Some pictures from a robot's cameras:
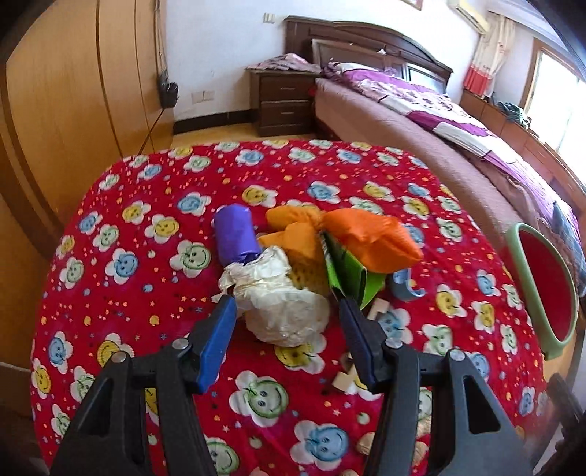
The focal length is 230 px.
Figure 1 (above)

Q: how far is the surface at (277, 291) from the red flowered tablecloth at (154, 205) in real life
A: That's roughly 192mm.
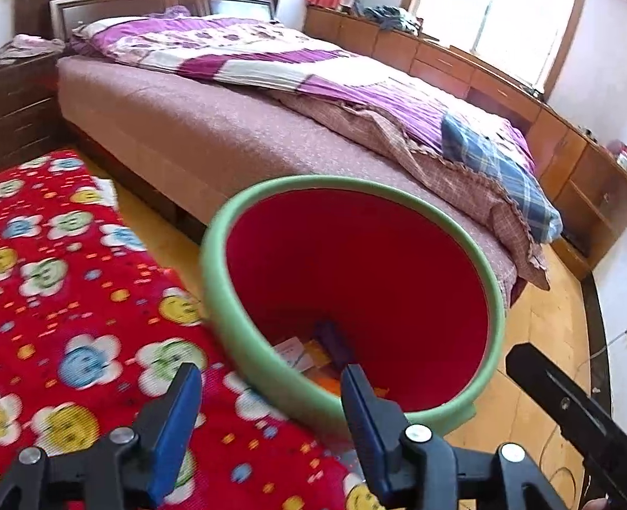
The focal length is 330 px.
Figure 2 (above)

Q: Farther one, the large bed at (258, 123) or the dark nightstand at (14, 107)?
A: The dark nightstand lies farther out.
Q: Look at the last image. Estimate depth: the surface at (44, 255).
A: Depth: 188mm.
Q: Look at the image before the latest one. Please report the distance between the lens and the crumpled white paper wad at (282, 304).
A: About 117mm from the camera.
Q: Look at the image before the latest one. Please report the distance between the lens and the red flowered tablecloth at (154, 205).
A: The depth is 220mm.
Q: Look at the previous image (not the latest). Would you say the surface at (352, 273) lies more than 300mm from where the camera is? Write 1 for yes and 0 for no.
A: 0
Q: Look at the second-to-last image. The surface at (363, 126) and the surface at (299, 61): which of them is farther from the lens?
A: The more distant is the surface at (299, 61).
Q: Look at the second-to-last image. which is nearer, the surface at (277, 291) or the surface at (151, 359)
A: The surface at (151, 359) is closer to the camera.
